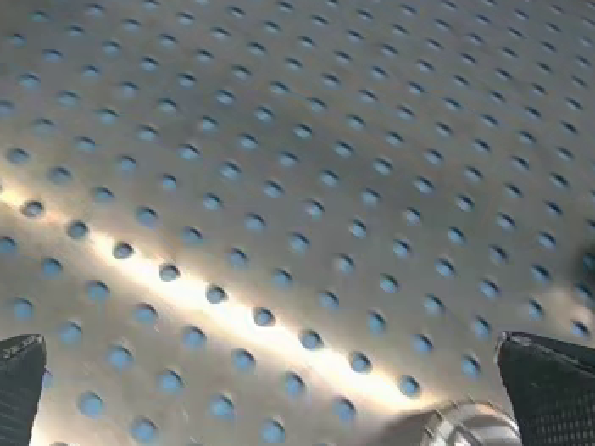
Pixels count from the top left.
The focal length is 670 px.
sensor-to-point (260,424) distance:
7.3 in
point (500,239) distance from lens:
10.1 in
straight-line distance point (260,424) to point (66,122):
4.9 in
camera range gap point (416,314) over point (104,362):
1.7 in
